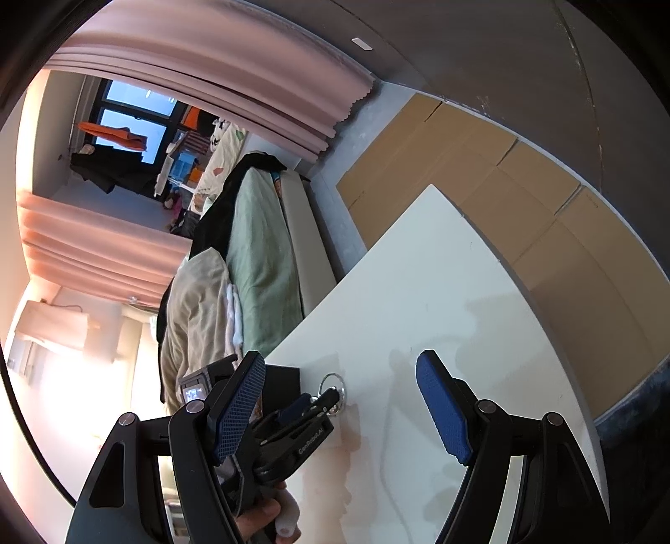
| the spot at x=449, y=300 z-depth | 18.8 centimeters |
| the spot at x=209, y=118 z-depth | 121.2 centimeters |
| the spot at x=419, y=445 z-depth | 17.3 centimeters |
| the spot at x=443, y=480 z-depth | 14.4 centimeters |
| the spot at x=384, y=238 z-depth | 26.3 centimeters |
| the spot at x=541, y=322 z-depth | 12.7 centimeters |
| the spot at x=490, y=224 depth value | 57.1 centimeters |
